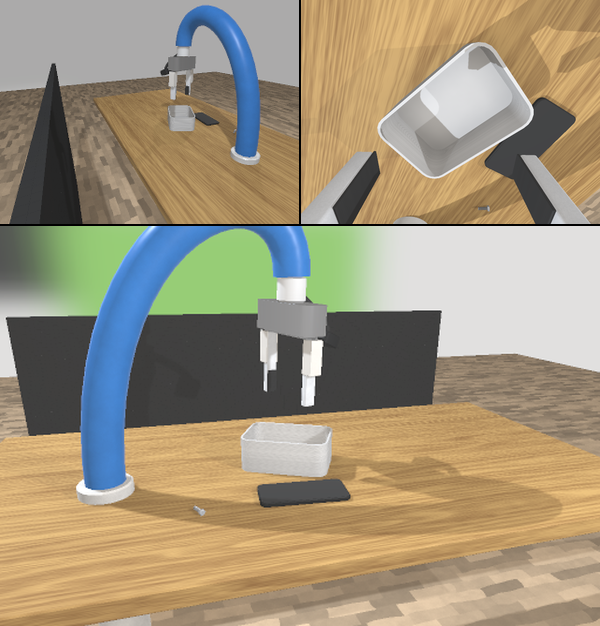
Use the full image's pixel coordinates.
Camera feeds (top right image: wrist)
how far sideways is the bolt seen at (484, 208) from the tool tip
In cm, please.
7 cm to the right
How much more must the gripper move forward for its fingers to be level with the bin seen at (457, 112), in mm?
129 mm
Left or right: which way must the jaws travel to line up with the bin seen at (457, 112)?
Right
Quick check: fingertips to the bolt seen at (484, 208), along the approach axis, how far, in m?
0.13 m
